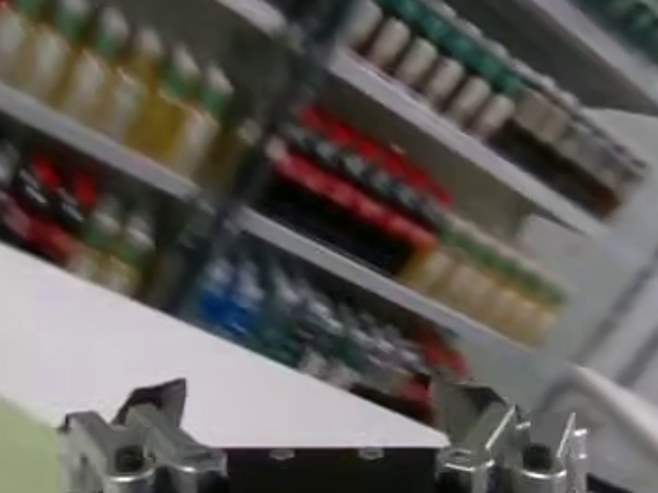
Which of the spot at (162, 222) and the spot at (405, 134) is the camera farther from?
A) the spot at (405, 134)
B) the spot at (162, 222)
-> A)
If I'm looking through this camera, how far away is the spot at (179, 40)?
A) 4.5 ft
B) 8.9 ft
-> A)
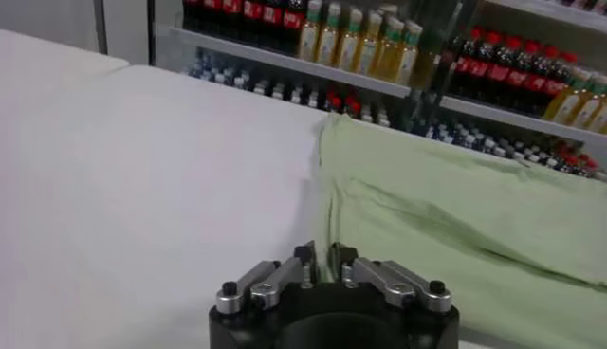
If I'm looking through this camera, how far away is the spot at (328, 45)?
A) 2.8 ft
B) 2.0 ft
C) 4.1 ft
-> A)
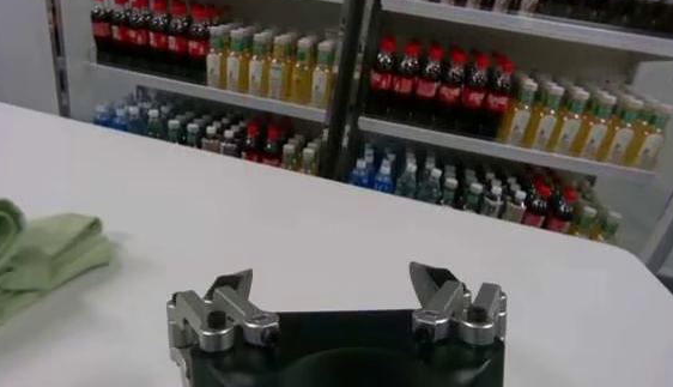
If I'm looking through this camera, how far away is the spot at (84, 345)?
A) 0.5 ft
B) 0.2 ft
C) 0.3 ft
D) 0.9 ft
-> D)
